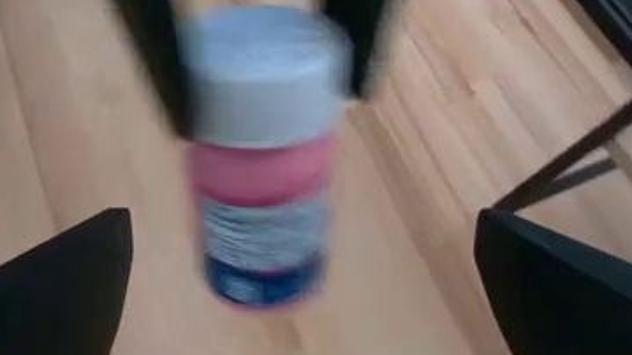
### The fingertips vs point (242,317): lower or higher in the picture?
Higher

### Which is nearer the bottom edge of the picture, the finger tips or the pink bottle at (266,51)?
The finger tips

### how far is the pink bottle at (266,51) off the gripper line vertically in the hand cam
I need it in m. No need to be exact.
0.03 up

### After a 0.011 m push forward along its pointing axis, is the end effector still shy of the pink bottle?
Yes

